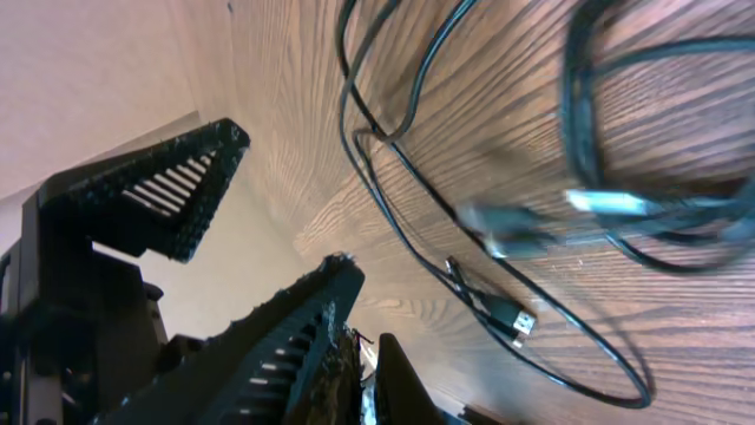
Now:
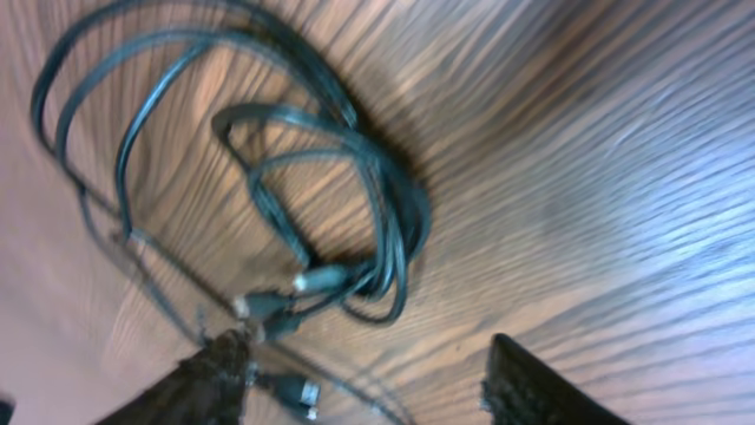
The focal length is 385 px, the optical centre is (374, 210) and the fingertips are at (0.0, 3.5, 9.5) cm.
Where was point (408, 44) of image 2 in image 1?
out of view
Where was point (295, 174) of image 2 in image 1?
[653, 76]
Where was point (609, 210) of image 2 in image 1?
out of view
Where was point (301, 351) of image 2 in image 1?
[533, 278]
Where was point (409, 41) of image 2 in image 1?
out of view
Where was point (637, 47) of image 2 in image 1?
out of view
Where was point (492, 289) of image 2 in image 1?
out of view
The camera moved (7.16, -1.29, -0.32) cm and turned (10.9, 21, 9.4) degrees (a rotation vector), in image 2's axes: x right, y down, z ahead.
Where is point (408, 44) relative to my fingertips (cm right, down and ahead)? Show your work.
Same point in image 1: out of view, so can't triangulate
Depth by eye ~ 11.6 cm
Right of the camera = (x - centre x) * depth / focal length = (408 - 374) * 11.6 / 385 = 1.0 cm
Down from the camera = (y - centre y) * depth / focal length = (44 - 210) * 11.6 / 385 = -5.0 cm
Offset = (right, down, depth) - fingertips = (1.0, -5.0, 11.6) - (0.0, 3.5, 9.5) = (1.0, -8.5, 2.1) cm
Is that point where the fingertips would close? no
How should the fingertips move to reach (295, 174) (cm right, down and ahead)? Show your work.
Same point in image 1: (653, 76)
Lens distortion: small
Corrected for the turn = (653, 76) rotated by (-10.9, -21, -9.4) degrees = (455, 144)
Parallax in x = 455 - 295 = 160 px
Pixels from centre = 455 - 374 = 81 px
Depth = (focal length * move right - pixels from centre * move ahead) / parallax = (385 * 7.16 - 81 * (-0.32)) / 160 = (2756.6 - (-25.92)) / 160 = 2782.52 / 160 = 17.4 cm
Right of the camera = (x - centre x) * depth / focal length = (295 - 374) * 17.4 / 385 = -3.6 cm
Down from the camera = (y - centre y) * depth / focal length = (174 - 210) * 17.4 / 385 = -1.6 cm
Offset = (right, down, depth) - fingertips = (-3.6, -1.6, 17.4) - (0.0, 3.5, 9.5) = (-3.6, -5.1, 7.9) cm
Is that point where the fingertips would close? no
